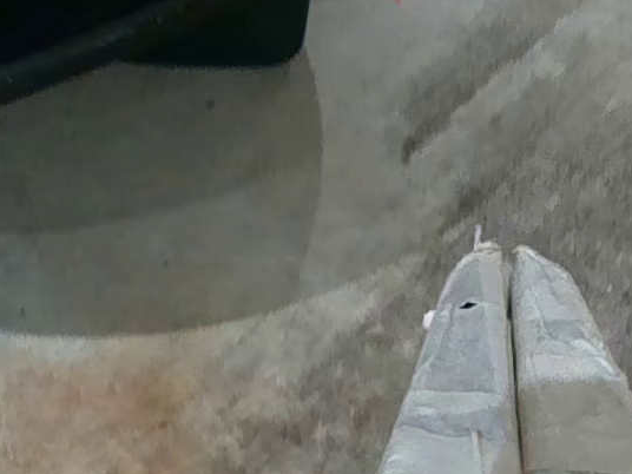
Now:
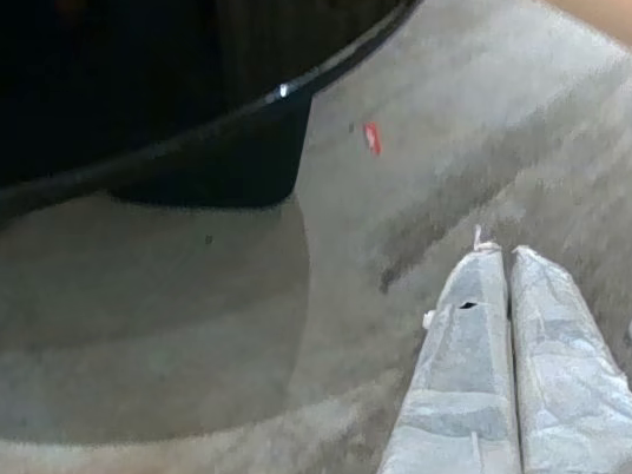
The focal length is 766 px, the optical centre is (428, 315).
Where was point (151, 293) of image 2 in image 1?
[149, 166]
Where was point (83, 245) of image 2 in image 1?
[72, 112]
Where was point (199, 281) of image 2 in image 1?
[202, 152]
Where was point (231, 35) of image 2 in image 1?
out of view
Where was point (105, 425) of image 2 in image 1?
[108, 315]
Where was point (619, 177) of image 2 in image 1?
out of view
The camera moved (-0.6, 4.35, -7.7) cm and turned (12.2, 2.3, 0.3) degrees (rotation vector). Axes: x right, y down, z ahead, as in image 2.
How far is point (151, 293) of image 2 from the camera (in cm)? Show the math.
Same point in image 1: (149, 166)
Lens distortion: small
Without the rotation = (149, 166) rotated by (-12.2, -2.3, -0.3) degrees = (119, 331)
Shift in y = 331 - 293 = 38 px
Pixels from centre = 331 - 315 = 16 px
Depth = (focal length * move down - pixels from centre * move ahead) / shift = (766 * 4.35 - 16 * (-7.7)) / 38 = (3332.1 - (-123.2)) / 38 = 3455.3 / 38 = 90.9 cm
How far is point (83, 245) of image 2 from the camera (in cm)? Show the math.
Same point in image 1: (72, 112)
Lens distortion: small
Without the rotation = (72, 112) rotated by (-12.2, -2.3, -0.3) degrees = (46, 279)
Shift in x = 46 - 83 = -37 px
Pixels from centre = 46 - 428 = -382 px
Depth = (focal length * move right - pixels from centre * move ahead) / shift = (766 * (-0.6) - (-382) * (-7.7)) / (-37) = (-459.6 - 2941.4) / (-37) = -3401 / (-37) = 91.9 cm
